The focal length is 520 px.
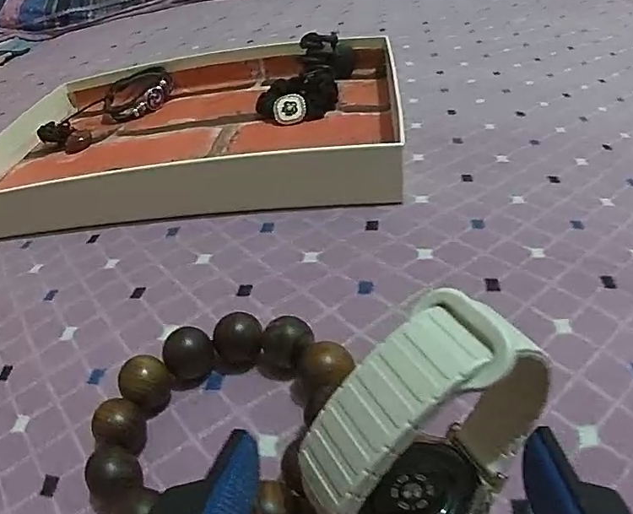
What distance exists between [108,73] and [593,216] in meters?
0.456

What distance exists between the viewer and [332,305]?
214 millimetres

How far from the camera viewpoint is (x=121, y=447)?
15.2 cm

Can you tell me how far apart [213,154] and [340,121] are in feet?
0.306

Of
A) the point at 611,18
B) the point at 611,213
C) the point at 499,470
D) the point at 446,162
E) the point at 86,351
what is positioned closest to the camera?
the point at 499,470

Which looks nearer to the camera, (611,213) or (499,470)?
(499,470)

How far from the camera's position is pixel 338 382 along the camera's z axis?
16.7cm

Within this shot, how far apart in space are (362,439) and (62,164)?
1.223ft

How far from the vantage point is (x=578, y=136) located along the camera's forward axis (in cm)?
32.9

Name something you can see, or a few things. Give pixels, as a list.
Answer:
- white-strapped watch (427, 438)
- brown wooden bead bracelet (181, 396)

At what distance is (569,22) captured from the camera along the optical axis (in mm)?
625

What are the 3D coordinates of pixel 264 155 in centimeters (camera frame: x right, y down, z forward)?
(-2.7, -5.1, 26.1)

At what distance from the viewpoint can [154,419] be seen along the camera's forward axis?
6.92 inches

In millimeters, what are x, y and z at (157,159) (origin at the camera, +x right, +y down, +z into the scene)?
(-115, -71, 358)

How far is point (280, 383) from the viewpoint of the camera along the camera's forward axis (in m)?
0.183

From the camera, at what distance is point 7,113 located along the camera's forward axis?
1.876ft

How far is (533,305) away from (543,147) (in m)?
0.164

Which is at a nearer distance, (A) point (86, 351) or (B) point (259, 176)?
(A) point (86, 351)
